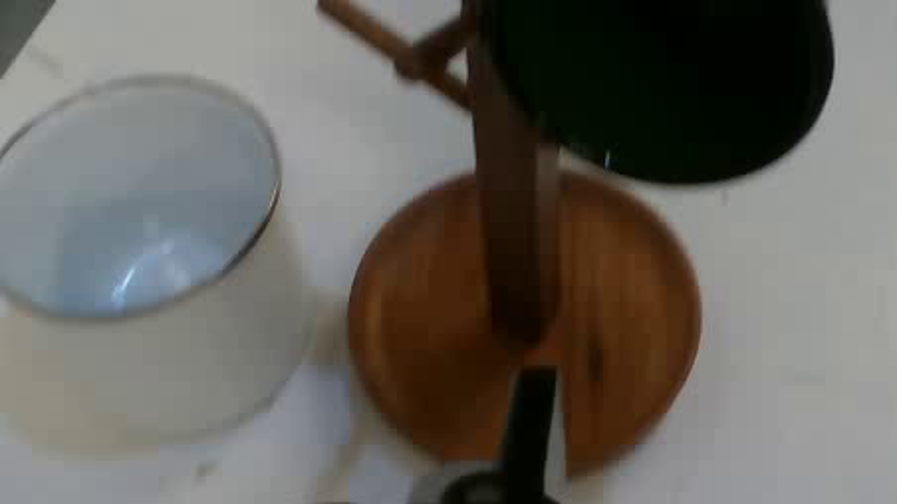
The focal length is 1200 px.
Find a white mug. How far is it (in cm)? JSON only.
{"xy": [129, 229], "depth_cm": 51.7}
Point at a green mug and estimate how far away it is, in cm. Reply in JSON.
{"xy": [653, 20], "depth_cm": 35.2}
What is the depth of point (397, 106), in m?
0.61
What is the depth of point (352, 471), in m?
0.49
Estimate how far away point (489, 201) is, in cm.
43.2
